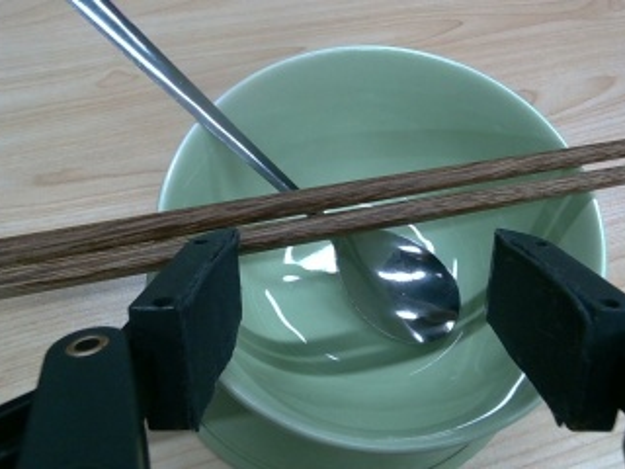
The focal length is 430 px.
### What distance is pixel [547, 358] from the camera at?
7.7 centimeters

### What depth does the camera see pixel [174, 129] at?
21.3 centimeters

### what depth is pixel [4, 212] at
19.2 centimeters

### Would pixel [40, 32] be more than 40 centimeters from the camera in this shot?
Nope

